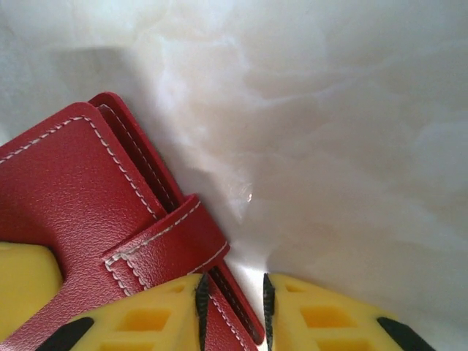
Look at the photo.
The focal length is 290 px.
**Question:** How far sideways, vertically and forward or back is the card holder near [73, 190] from the tool tip?
A) left: 5.2 cm, down: 2.9 cm, forward: 1.2 cm
B) right: 5.2 cm, up: 2.9 cm, forward: 1.2 cm
C) left: 5.2 cm, up: 2.9 cm, forward: 1.2 cm
D) right: 5.2 cm, down: 2.9 cm, forward: 1.2 cm
**Answer:** C

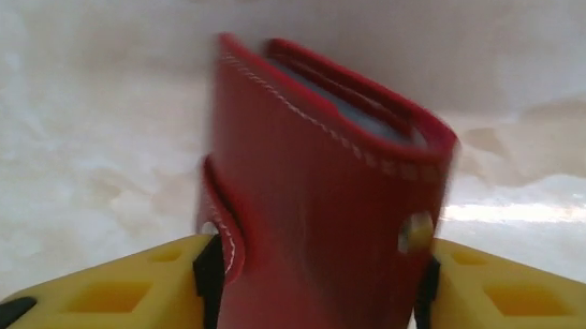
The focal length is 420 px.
**Question:** How far sideways, vertically and forward or back is the red card holder near [321, 207] from the tool tip?
**Answer:** Right: 0.1 cm, up: 1.9 cm, back: 0.6 cm.

